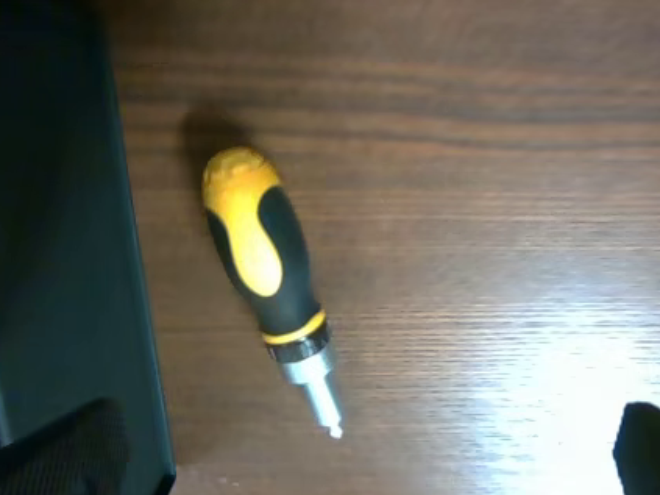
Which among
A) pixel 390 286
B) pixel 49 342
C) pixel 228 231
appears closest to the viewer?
pixel 49 342

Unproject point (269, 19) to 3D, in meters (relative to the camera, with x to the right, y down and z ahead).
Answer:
(-0.021, -0.080, 0.178)

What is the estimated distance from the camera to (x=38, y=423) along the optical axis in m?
0.136

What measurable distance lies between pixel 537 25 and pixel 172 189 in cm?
14.7

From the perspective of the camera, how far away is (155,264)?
20.1cm

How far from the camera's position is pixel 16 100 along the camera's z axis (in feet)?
0.439

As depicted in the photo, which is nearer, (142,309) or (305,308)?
(305,308)

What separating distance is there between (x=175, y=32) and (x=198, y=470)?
176mm

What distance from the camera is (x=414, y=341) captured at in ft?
0.676

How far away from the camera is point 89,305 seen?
16.4 cm

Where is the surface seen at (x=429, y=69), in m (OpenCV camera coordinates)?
(0.037, -0.065, 0.181)

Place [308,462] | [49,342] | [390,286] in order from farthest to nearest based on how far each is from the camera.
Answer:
[308,462] > [390,286] > [49,342]

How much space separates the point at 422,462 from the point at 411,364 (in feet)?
0.157

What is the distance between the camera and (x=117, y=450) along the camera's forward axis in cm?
9.6

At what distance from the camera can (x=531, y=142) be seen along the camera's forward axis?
0.610 ft

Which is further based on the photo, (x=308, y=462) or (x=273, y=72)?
(x=308, y=462)

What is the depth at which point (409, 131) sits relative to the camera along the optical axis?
186 millimetres

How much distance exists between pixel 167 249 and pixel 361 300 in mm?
77

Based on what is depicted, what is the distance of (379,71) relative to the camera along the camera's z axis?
181 mm

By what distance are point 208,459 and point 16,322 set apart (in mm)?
119

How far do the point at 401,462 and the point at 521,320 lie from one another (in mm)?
82

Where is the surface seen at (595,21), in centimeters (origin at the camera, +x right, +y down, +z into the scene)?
(9.7, -8.3, 17.5)

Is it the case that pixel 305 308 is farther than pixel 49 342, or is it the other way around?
pixel 305 308
